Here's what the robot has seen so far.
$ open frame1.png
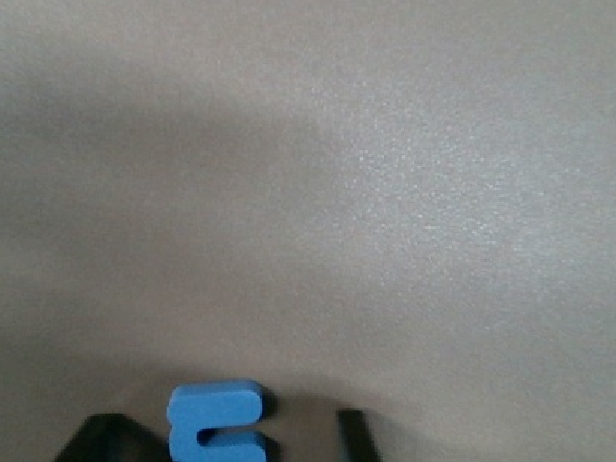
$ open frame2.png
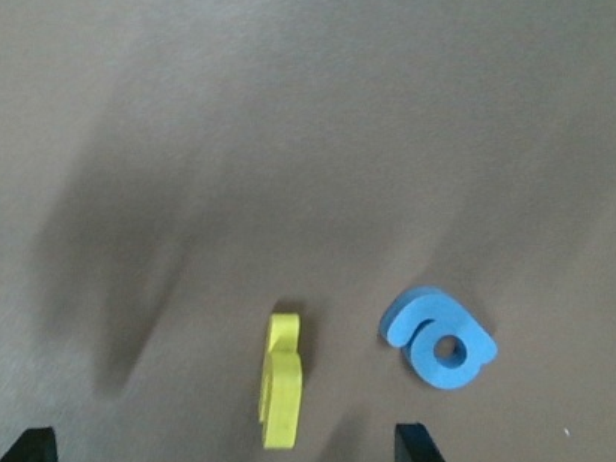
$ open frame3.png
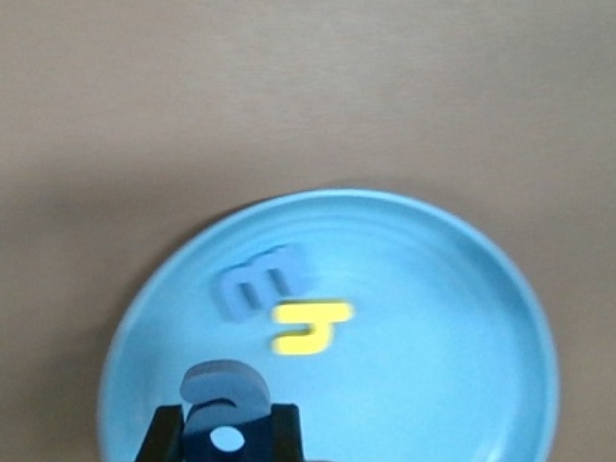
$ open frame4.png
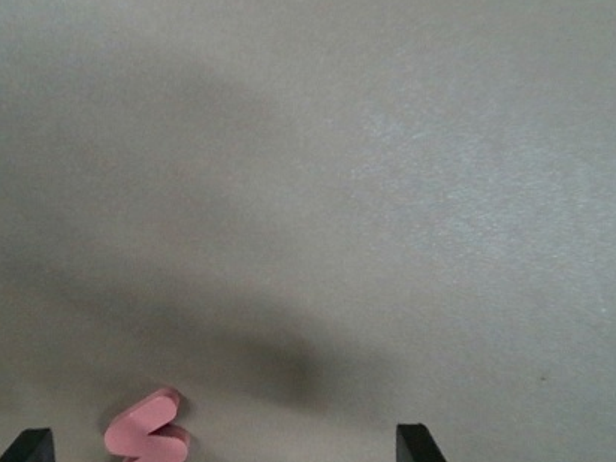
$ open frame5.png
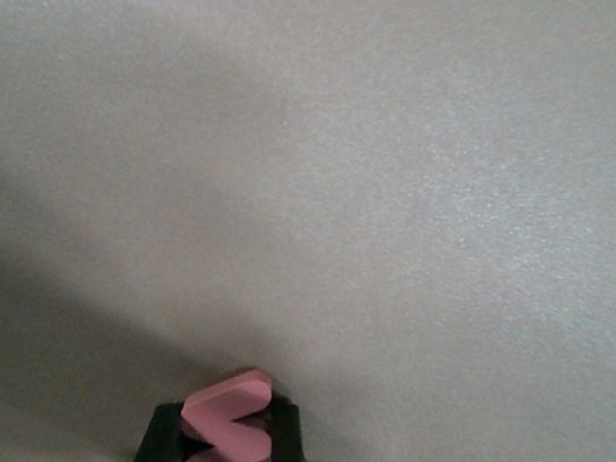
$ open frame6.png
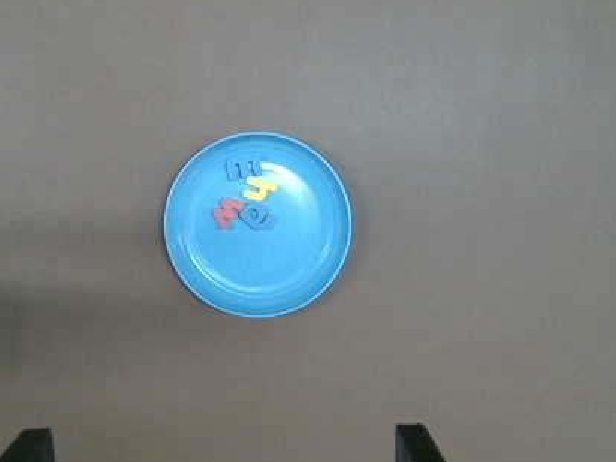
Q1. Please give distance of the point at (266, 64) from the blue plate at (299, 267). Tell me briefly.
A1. 219 mm

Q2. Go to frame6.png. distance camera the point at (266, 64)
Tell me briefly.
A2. Approximately 609 mm.

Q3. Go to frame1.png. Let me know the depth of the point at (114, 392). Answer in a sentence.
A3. The depth is 147 mm.

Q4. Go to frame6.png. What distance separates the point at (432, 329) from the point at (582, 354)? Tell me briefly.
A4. Approximately 170 mm.

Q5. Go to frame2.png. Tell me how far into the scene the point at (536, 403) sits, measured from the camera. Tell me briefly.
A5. 196 mm or so.

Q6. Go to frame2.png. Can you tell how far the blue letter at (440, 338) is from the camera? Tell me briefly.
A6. Maybe 185 mm.

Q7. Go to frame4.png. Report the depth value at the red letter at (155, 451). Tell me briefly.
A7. Roughly 176 mm from the viewpoint.

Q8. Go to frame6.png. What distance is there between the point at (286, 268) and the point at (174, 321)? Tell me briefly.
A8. Around 140 mm.

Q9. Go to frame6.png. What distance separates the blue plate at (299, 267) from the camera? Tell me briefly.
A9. About 632 mm from the camera.

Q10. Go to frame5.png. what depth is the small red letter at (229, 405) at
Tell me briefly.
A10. 147 mm.

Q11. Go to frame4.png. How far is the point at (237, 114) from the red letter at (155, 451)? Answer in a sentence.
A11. They're about 106 mm apart.

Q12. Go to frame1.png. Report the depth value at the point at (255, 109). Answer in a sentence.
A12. I'd say 144 mm.

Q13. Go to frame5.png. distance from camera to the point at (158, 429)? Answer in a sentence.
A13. It's 142 mm away.

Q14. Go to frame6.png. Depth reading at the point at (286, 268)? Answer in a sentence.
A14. It's 631 mm away.

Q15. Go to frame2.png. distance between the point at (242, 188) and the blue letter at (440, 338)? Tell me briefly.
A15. roughly 78 mm

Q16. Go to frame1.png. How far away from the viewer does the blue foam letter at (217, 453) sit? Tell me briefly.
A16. Looks like 147 mm.

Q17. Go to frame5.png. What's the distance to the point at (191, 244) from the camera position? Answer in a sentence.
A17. It's about 149 mm away.

